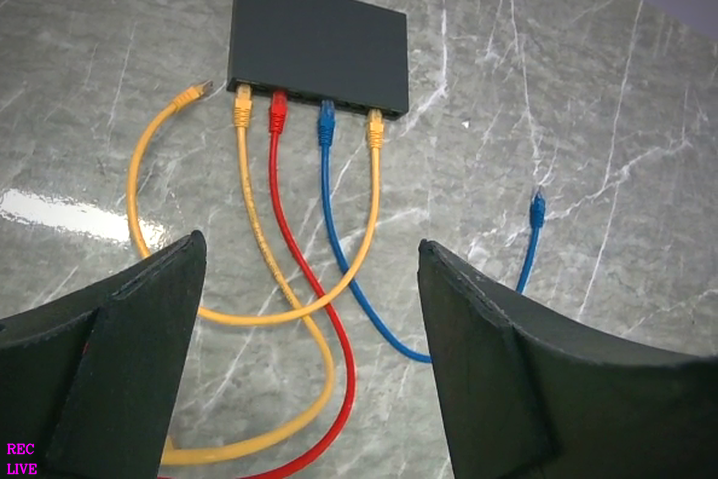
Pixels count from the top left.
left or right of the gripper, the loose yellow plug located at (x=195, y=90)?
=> left
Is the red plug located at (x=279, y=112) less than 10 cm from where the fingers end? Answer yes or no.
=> no
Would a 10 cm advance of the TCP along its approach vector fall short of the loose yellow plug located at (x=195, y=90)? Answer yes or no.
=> yes
